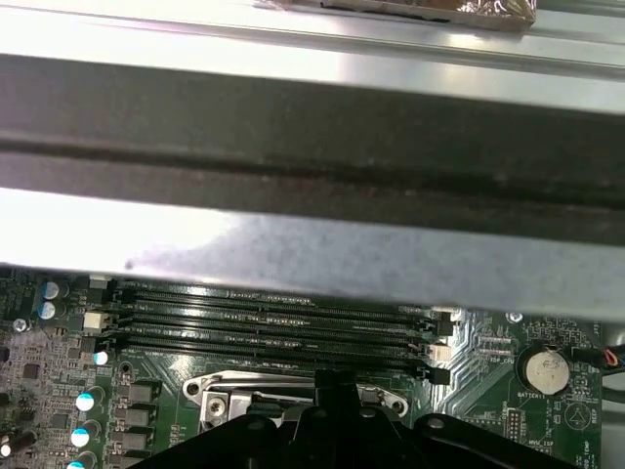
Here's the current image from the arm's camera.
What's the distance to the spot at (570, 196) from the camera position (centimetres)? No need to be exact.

around 3 centimetres

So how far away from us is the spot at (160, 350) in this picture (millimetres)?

around 176 millimetres

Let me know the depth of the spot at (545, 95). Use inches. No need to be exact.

around 8 inches

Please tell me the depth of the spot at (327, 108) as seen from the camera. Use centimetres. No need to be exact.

around 3 centimetres

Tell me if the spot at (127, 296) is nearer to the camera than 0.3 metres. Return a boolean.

true

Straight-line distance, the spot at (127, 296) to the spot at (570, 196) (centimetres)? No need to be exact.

around 18 centimetres

